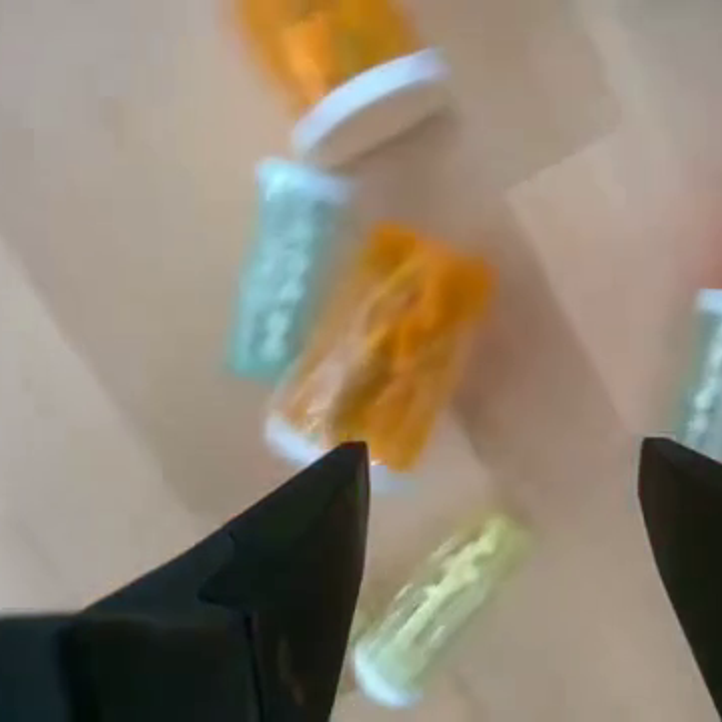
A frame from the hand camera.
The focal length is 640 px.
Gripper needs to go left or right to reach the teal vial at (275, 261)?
Left.
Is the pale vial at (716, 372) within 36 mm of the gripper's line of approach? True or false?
False.
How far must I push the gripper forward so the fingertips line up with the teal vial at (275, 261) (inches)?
3.5 in.
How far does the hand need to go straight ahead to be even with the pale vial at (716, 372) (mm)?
87 mm.
